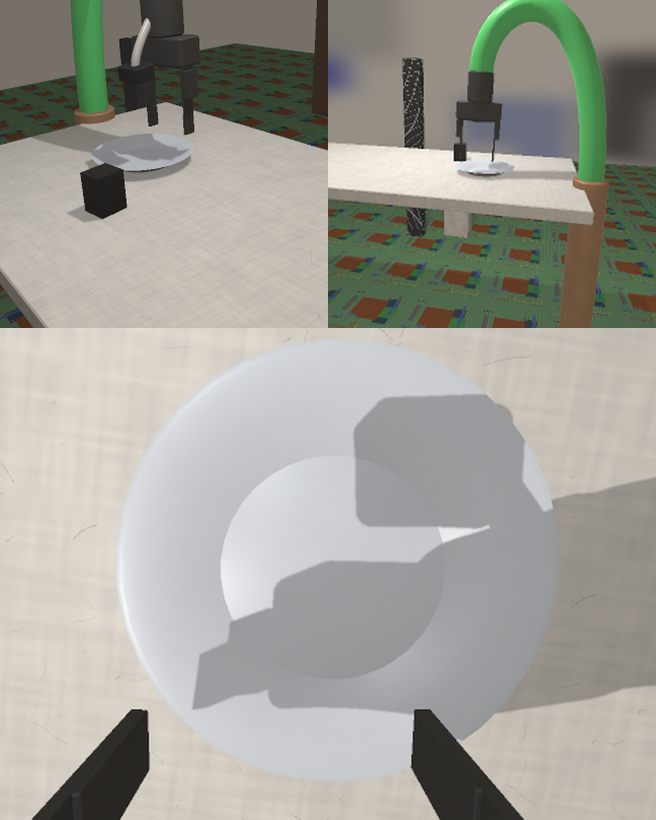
Compare the point at (651, 657) with the plate at (337, 557): which one is closer to the camera? The plate at (337, 557)
How far off is the plate at (337, 557) from the point at (518, 417)? 99 mm
Find the real distance, not the image one, between the point at (600, 648) and the point at (616, 591). 27 mm
Range to the point at (650, 757)? 170 mm
Which is nearer in depth, the point at (616, 591) or the point at (3, 621)? The point at (3, 621)
